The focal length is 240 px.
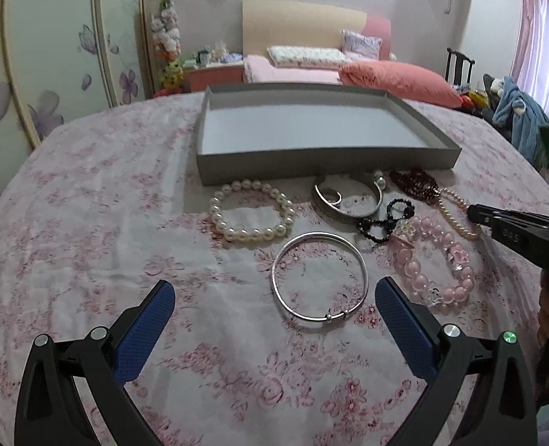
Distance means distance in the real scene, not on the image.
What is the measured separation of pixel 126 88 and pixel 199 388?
188.2cm

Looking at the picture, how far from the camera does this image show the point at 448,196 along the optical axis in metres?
0.226

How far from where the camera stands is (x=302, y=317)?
0.449 ft

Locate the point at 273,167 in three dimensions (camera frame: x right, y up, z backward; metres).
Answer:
(-0.001, 0.050, -0.214)

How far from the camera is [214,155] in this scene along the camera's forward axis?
19.4 centimetres

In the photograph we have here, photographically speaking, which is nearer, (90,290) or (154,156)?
(90,290)

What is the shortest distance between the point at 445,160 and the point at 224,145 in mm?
281

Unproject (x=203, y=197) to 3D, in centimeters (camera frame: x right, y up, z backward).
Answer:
(-6.3, 2.2, -20.9)

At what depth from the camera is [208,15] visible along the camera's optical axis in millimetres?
1445

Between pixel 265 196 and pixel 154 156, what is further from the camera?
pixel 154 156

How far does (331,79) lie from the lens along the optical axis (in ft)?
4.604

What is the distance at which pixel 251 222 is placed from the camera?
19.2cm

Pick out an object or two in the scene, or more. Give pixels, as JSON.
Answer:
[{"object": "silver bangle", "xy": [319, 277]}]

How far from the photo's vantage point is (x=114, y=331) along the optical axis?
6.6 centimetres

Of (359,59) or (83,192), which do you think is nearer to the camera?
(83,192)

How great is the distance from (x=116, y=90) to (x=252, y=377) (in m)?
1.721

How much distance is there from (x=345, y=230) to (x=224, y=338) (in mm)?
122

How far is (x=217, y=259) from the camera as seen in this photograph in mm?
168
